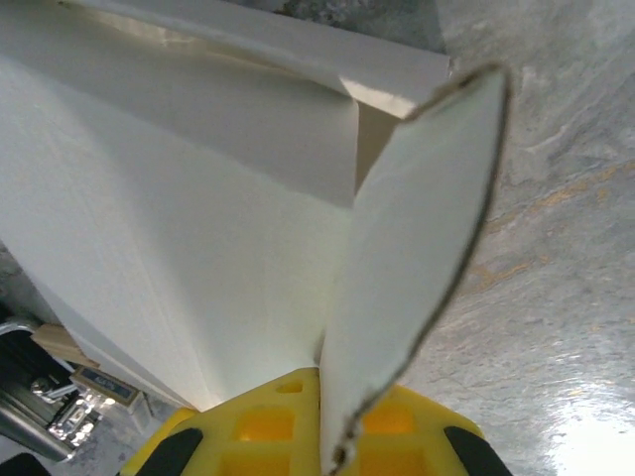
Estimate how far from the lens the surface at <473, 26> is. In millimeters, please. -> Approximately 72 mm.
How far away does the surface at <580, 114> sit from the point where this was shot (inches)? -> 3.0 in or so.
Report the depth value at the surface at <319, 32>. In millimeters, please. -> Close to 81 mm.
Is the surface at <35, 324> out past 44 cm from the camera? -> No
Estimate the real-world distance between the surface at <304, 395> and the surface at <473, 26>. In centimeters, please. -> About 7.8 cm, straight-line.
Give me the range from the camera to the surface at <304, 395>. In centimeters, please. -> Roughly 7.6 cm.
